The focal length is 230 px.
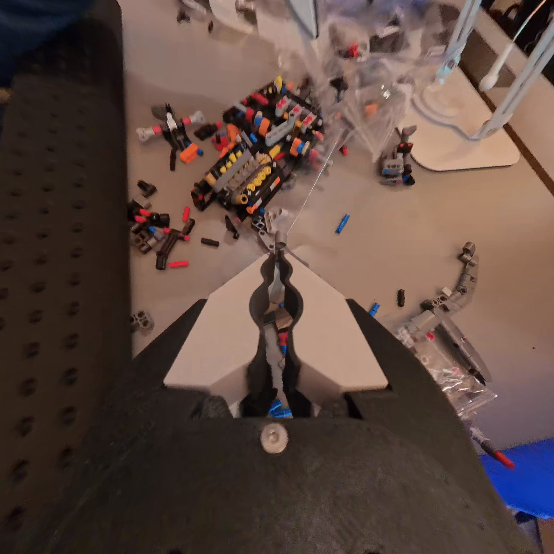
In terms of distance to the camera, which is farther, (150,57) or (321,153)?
(150,57)

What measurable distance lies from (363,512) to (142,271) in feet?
0.685

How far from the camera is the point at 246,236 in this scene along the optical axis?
0.223 m

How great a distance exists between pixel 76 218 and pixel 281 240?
16.2 centimetres

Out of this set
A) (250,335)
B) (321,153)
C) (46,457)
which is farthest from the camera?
(321,153)

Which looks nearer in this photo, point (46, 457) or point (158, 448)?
point (158, 448)

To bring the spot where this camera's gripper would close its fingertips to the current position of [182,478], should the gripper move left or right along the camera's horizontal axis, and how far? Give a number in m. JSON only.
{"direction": "left", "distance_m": 0.018}

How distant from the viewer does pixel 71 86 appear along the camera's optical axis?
0.230 meters

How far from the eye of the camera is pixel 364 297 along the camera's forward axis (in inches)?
8.50

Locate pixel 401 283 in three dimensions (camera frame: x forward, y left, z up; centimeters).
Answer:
(22.7, -12.1, -0.7)

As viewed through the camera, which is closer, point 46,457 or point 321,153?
point 46,457

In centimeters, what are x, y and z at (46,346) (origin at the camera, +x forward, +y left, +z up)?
(14.9, 14.8, -4.5)

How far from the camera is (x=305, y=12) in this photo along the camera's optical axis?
14.6cm

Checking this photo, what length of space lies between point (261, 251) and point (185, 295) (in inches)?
3.04

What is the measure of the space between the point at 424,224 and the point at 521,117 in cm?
30.3

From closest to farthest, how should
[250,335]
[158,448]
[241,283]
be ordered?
[158,448] < [250,335] < [241,283]

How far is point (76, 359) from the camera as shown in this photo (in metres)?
0.148

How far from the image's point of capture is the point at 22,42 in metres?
0.229

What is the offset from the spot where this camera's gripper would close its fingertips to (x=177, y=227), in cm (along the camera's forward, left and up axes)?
(6.4, 9.3, 3.1)

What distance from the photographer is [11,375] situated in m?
0.142

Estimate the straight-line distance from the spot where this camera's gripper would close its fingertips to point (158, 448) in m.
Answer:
0.119

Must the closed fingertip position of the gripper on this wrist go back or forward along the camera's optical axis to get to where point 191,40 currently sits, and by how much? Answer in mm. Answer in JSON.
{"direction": "forward", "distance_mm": 166}

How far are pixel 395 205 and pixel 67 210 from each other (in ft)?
1.018

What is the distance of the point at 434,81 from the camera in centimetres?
34.9

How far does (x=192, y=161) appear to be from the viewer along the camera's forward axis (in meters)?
0.246

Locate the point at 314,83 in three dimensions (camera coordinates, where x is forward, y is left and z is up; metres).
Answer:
(0.198, -0.032, 0.165)

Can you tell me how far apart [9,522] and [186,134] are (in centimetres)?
31.4
